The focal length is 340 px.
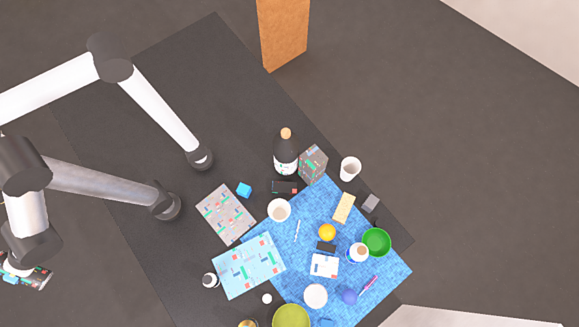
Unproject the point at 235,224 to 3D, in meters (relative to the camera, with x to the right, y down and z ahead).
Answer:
(-0.193, 0.220, 1.216)

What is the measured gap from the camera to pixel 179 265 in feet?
3.867

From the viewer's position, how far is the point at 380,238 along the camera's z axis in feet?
3.963

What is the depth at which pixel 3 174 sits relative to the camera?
59.6cm

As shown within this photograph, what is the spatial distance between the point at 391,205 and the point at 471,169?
0.599 meters

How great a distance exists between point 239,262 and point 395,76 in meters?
1.876

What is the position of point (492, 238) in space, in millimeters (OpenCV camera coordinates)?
(1233, 454, 2054)

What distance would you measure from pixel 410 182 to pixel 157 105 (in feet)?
5.710

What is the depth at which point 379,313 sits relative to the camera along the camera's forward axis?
6.246ft

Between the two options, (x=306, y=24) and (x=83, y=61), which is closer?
(x=83, y=61)

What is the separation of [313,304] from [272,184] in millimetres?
436

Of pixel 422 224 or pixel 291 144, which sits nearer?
pixel 291 144

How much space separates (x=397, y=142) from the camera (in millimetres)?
2277

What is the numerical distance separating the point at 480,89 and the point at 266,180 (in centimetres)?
193.9

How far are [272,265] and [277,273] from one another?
1.29 inches

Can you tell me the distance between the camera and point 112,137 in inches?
53.15

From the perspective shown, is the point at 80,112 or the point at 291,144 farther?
the point at 80,112

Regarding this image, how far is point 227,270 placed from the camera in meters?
1.155

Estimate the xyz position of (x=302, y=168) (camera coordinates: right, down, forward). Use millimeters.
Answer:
(45, 18, 1199)

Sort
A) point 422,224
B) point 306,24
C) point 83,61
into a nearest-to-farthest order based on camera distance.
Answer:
1. point 83,61
2. point 422,224
3. point 306,24

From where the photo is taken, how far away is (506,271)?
1987 millimetres

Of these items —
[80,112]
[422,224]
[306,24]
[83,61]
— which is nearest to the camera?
[83,61]

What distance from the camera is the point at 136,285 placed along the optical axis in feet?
6.400
